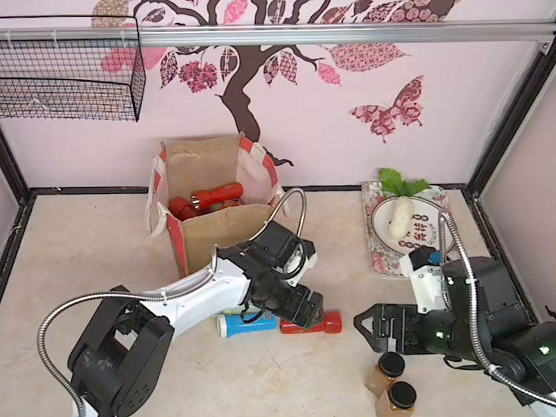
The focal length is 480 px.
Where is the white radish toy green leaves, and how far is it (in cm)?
(404, 191), 119.1 cm
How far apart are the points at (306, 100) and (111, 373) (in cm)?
80.4
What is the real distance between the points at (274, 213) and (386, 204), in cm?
50.4
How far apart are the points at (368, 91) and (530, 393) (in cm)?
77.8
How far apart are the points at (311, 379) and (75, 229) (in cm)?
65.3
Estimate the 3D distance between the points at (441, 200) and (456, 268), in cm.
70.3
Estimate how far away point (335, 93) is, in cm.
108.7
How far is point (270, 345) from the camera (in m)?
0.960
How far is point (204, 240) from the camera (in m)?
0.883
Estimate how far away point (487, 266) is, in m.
0.538
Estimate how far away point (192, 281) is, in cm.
62.1
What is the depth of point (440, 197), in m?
1.214
